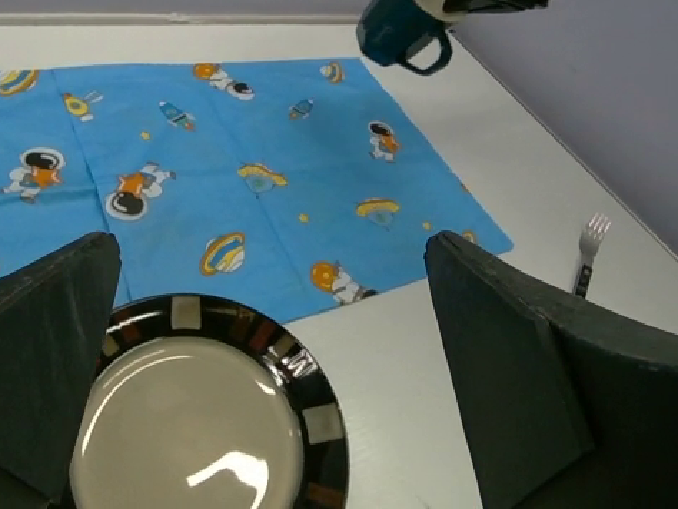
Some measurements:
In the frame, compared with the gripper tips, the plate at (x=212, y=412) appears lower.
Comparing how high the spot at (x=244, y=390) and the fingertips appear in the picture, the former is lower.
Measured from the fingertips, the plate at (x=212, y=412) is 12.1 in away.
